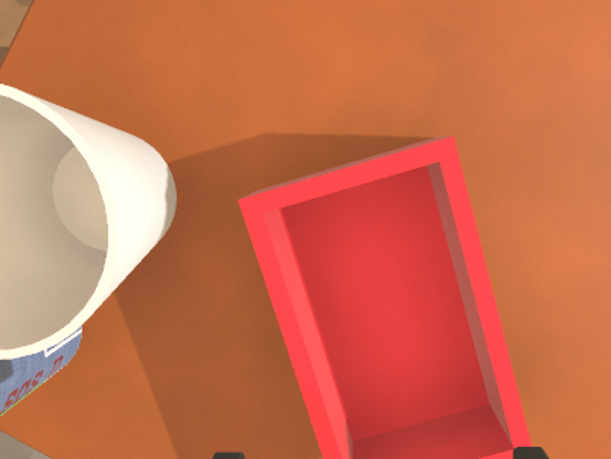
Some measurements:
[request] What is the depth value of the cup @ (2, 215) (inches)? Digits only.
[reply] 10.2
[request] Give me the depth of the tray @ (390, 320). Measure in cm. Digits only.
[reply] 29.2
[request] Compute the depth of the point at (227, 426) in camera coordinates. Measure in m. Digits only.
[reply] 0.309
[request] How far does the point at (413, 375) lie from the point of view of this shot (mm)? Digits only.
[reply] 295
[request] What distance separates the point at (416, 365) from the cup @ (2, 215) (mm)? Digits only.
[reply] 195
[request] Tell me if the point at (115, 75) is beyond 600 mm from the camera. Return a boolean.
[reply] false
